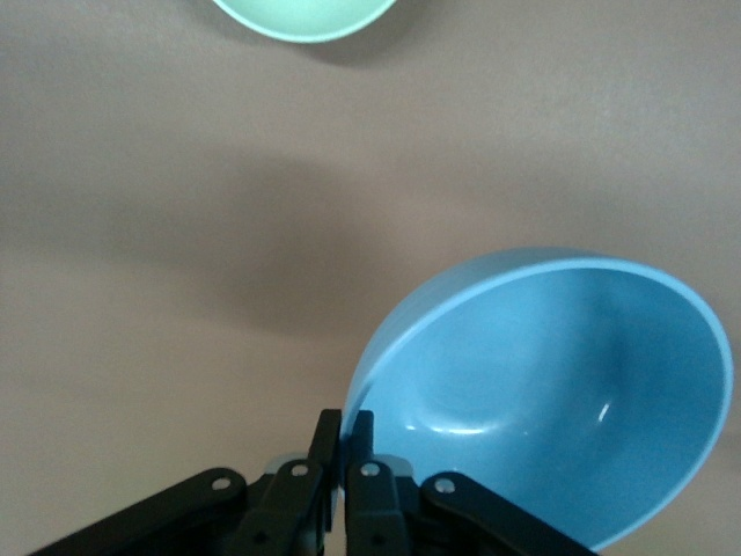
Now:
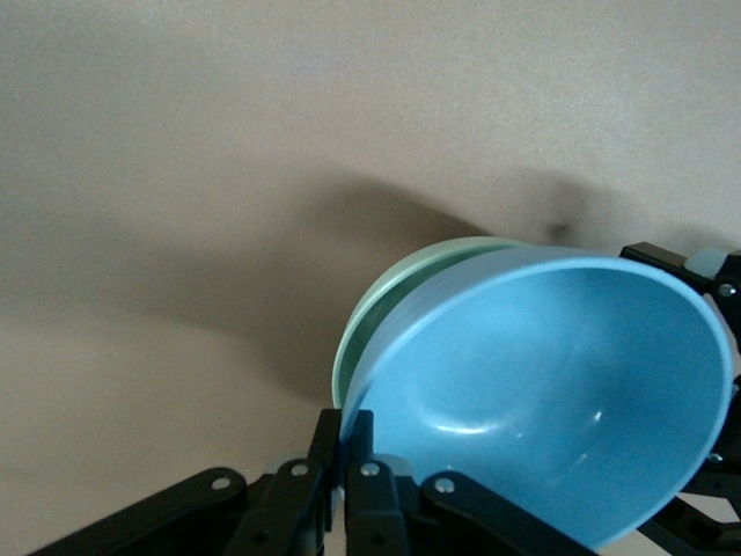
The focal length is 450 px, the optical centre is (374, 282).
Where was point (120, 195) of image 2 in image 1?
[364, 316]
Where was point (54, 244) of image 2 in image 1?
[325, 346]
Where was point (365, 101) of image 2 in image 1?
hidden
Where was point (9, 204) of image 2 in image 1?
[304, 327]
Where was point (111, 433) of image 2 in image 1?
hidden
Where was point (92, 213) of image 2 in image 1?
[347, 328]
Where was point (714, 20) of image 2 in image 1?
[711, 186]
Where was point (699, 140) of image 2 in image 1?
[712, 249]
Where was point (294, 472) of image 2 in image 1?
on the gripper
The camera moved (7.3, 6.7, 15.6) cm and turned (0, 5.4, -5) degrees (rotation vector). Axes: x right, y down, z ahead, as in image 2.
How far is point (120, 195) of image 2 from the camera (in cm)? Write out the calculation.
In image 1: (364, 316)
Lens distortion: small
With the camera's turn undone = (364, 316) rotated by (0, -5.4, 5) degrees = (318, 313)
Parallax in x = 318 − 120 = 198 px
Pixels from centre = 318 − 374 = -56 px
Depth = (focal length × move right − pixels from centre × move ahead) / parallax = (450 × 7.3 − (-56) × 15.6) / 198 = (3285 − (-873.6)) / 198 = 4158.6 / 198 = 21.0 cm
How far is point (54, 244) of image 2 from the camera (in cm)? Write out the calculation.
In image 1: (325, 346)
Lens distortion: small
With the camera's turn undone = (325, 346) rotated by (0, -5.4, 5) degrees = (276, 341)
Parallax in x = 276 − 54 = 222 px
Pixels from centre = 276 − 374 = -98 px
Depth = (focal length × move right − pixels from centre × move ahead) / parallax = (450 × 7.3 − (-98) × 15.6) / 222 = (3285 − (-1528.8)) / 222 = 4813.8 / 222 = 21.7 cm
